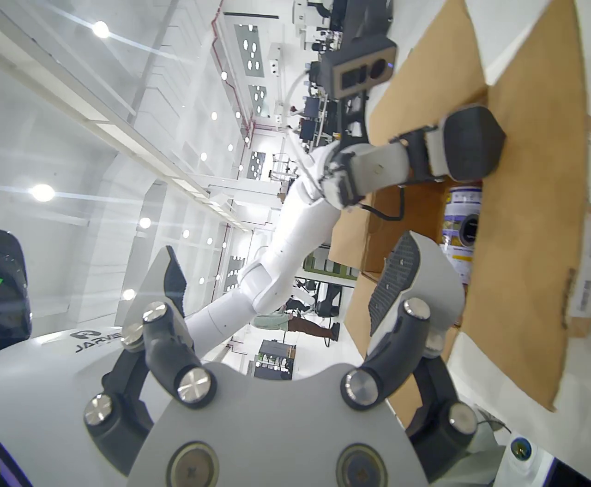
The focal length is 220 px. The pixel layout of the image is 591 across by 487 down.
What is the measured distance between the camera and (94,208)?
3861mm

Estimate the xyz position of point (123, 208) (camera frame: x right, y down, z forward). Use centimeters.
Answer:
(-339.4, -54.8, 434.4)

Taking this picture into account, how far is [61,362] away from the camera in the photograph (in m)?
0.215

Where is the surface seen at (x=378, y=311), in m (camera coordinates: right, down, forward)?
(0.036, 0.031, 0.089)

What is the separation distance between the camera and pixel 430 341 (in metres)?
0.071

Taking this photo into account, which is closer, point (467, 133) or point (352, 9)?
point (467, 133)

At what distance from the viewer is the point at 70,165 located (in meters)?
3.462

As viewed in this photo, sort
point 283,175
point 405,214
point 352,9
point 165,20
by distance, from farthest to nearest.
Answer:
point 283,175 > point 165,20 > point 352,9 > point 405,214

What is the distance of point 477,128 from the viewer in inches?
6.33

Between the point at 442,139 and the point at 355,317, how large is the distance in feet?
1.183

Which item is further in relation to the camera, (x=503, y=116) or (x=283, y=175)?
(x=283, y=175)

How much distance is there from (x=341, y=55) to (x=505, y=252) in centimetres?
21.6

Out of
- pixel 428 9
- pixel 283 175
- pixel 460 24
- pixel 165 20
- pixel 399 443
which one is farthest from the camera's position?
pixel 283 175

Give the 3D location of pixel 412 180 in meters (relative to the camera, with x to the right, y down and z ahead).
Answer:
(0.117, -0.054, 0.208)

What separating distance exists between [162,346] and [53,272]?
16.901ft

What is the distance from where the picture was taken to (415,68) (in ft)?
0.949

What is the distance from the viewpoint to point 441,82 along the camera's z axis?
0.798 feet

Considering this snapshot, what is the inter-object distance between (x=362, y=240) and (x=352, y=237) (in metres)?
0.047

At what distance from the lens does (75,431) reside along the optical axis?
7.04 inches

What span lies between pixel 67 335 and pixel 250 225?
749.4 cm

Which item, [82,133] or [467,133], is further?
[82,133]

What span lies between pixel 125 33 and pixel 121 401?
16.980 feet

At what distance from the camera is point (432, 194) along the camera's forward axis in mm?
472
